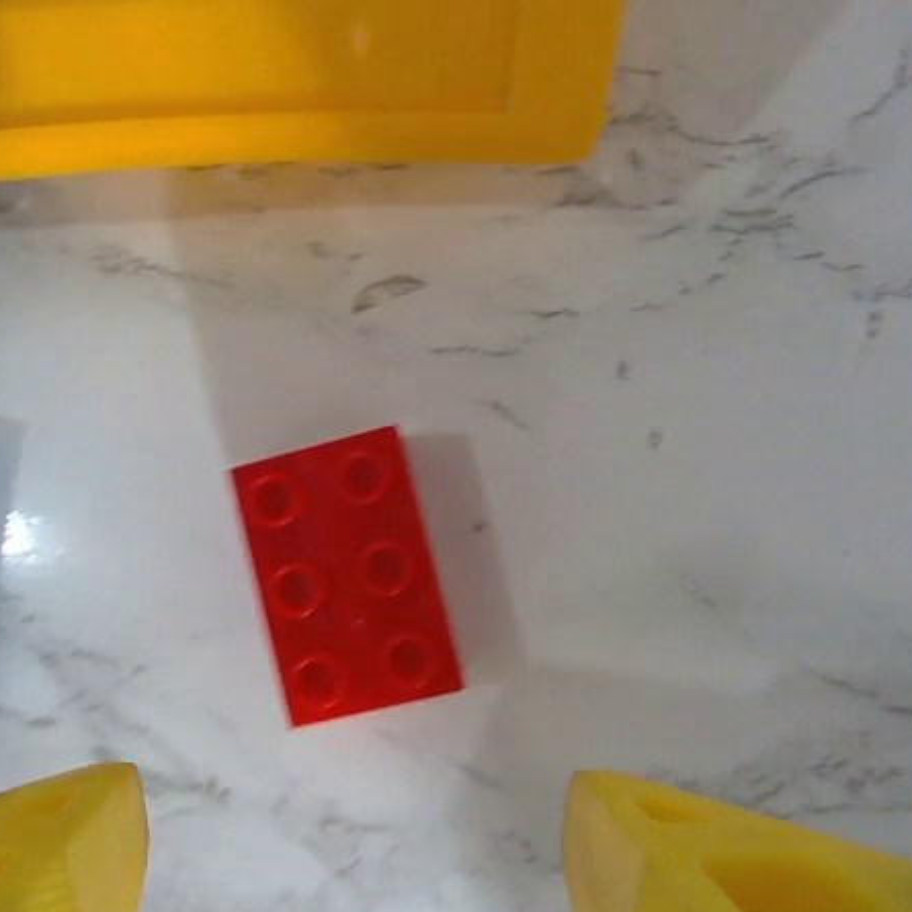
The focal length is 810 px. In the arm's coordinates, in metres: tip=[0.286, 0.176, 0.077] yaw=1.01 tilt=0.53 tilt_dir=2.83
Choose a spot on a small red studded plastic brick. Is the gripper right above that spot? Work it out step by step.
Small red studded plastic brick: pixel (347, 576)
Where the gripper would land: (406, 711)
Error right in the picture ≈ -0.008 m
Error up in the picture ≈ 0.027 m
Picture right, in the arm's axes = (cos(yaw), sin(yaw)) = (cos(1.01), sin(1.01)) = (0.532, 0.847)
Picture up, in the arm's axes = (-sin(yaw), cos(yaw)) = (-0.847, 0.532)
Move = error right × picture right + error up × picture up = -0.008 × (0.532, 0.847) + 0.027 × (-0.847, 0.532) = (-0.027, 0.008) m
Goal = tip + move = (0.286, 0.176) + (-0.027, 0.008) = (0.259, 0.184) m
Length of the move = √((-0.027)² + 0.008²) = 0.028 m
Lined up (within 0.02 m)? 0.028 ≥ 0.02, so no
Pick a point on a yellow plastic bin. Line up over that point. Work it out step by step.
Yellow plastic bin: pixel (228, 85)
Where the gripper would land: (406, 711)
Error right in the picture ≈ -0.024 m
Error up in the picture ≈ 0.106 m
Picture right, in the arm's axes = (cos(yaw), sin(yaw)) = (cos(1.01), sin(1.01)) = (0.532, 0.847)
Picture up, in the arm's axes = (-sin(yaw), cos(yaw)) = (-0.847, 0.532)
Move = error right × picture right + error up × picture up = -0.024 × (0.532, 0.847) + 0.106 × (-0.847, 0.532) = (-0.103, 0.036) m
Goal = tip + move = (0.286, 0.176) + (-0.103, 0.036) = (0.183, 0.212) m
Length of the move = √((-0.103)² + 0.036²) = 0.109 m
Lined up before the move (within 0.02 m)? 0.109 ≥ 0.02, so no
